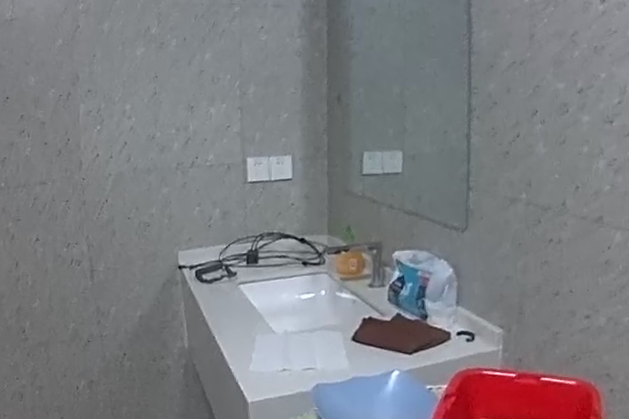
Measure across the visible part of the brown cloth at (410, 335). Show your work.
Physical span ≈ 19.1 cm
Edge pixels: (359, 324), (442, 343)
Apparent span = sqrt((442 - 359)^2 + (343 - 324)^2) = 85 px
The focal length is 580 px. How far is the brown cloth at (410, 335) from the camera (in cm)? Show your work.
Depth = focal length * physical span / apparent span = 580 * 19.1 / 85 = 130.3 cm
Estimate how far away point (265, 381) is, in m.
1.035
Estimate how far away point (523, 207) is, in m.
1.049
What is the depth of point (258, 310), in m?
1.472
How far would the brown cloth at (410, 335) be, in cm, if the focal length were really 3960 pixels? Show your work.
Depth = focal length * physical span / apparent span = 3960 * 19.1 / 85 = 889.8 cm
